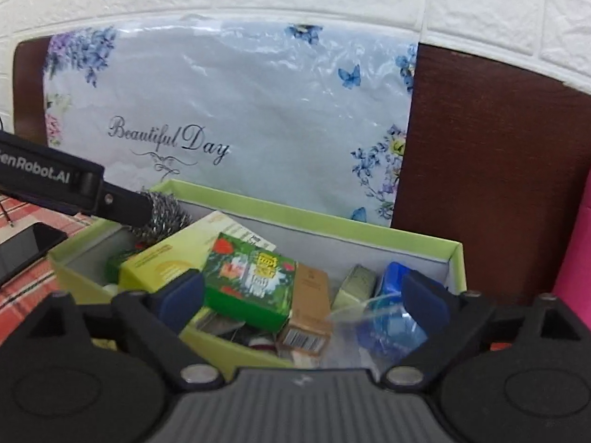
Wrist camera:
Q1. How far should the jaws open to grab the green packet, in mm?
A1. about 60 millimetres

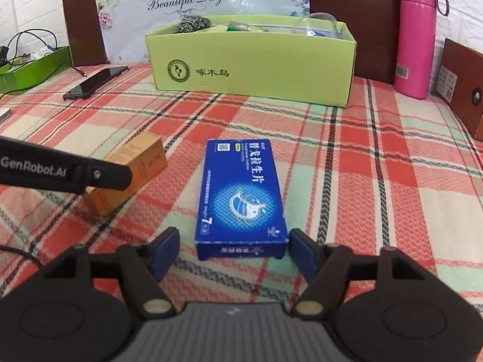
Q2. How far should the jaws open to grab the blue carton, in mm?
A2. about 50 millimetres

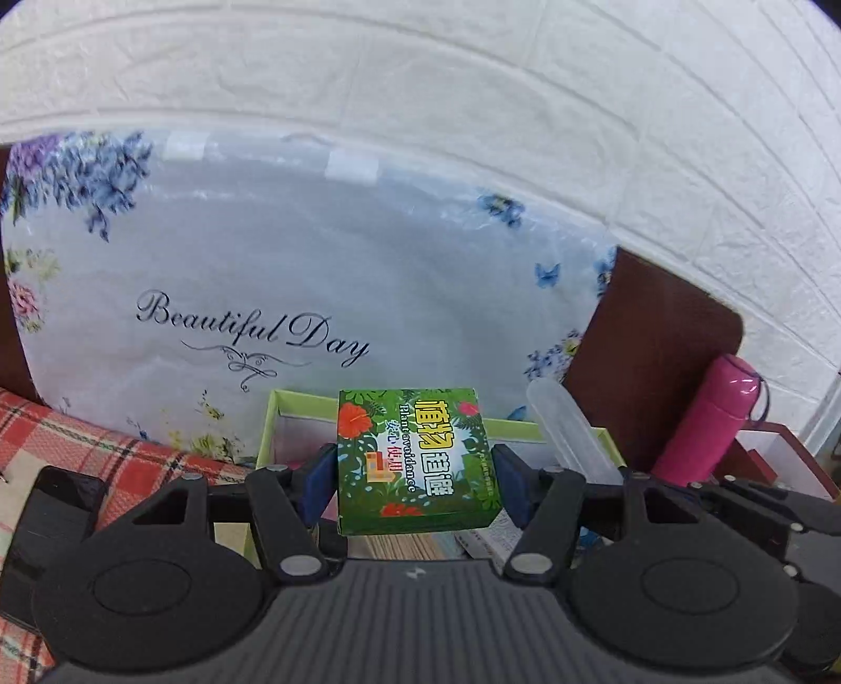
Q3. How far should the jaws open to grab the green leafy box, in mm?
A3. about 55 millimetres

